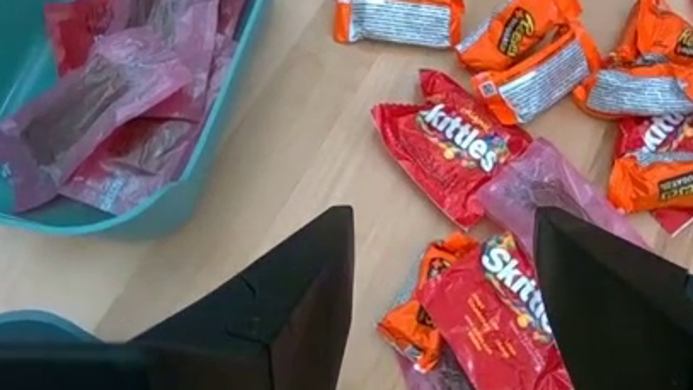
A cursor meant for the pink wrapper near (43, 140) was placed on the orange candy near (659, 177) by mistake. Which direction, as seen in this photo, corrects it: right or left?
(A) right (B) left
B
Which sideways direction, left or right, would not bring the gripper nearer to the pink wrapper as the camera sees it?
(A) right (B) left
A
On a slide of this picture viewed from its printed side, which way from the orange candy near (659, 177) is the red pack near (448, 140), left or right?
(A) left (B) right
A
